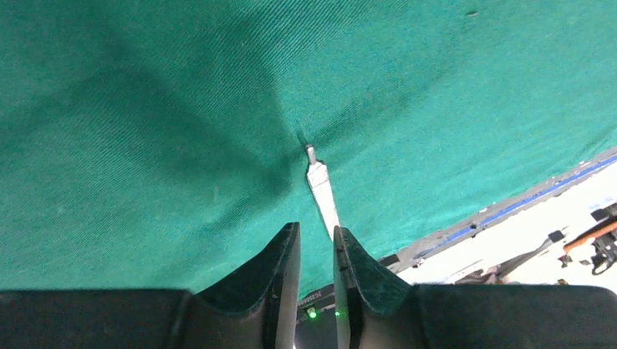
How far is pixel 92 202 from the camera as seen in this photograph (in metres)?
0.119

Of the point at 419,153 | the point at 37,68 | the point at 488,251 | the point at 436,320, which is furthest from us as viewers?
the point at 488,251

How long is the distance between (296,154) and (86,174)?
7.0cm

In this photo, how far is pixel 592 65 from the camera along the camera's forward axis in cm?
17.8

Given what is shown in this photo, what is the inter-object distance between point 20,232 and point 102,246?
29 mm

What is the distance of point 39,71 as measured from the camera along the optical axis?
79 millimetres

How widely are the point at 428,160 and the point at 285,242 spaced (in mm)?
114

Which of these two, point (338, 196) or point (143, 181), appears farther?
point (338, 196)

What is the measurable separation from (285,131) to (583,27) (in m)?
0.133

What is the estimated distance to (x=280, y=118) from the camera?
0.121 m

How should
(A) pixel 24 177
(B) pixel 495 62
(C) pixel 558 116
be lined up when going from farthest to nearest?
(C) pixel 558 116 → (B) pixel 495 62 → (A) pixel 24 177

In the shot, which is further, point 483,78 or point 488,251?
point 488,251

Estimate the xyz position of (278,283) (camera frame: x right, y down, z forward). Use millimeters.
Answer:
(-7, 25, 83)

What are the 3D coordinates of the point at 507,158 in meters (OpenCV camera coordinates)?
(0.141, -0.011, 0.250)

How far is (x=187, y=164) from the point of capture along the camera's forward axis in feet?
0.399

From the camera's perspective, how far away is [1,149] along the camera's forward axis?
0.090 m

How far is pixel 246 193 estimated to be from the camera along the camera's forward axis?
151mm

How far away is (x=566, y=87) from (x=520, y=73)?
0.177 feet

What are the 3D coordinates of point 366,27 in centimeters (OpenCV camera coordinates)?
(1.6, -4.2, 10.2)

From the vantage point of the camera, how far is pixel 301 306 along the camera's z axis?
1.143 ft

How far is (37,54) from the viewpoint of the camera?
76mm

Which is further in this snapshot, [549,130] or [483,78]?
[549,130]

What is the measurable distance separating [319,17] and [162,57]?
0.132ft
